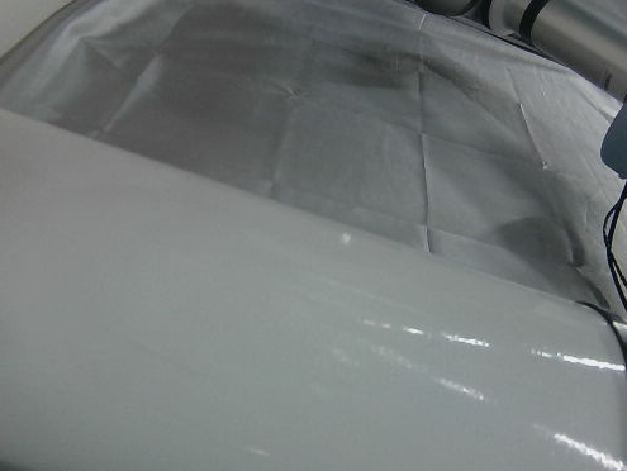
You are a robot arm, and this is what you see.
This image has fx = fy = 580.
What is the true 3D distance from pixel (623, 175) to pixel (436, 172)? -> Around 0.211 metres
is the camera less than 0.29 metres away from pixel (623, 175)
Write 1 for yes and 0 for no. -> 0
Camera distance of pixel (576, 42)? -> Around 0.780 metres
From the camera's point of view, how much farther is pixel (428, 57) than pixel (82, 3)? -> Around 0.336 metres
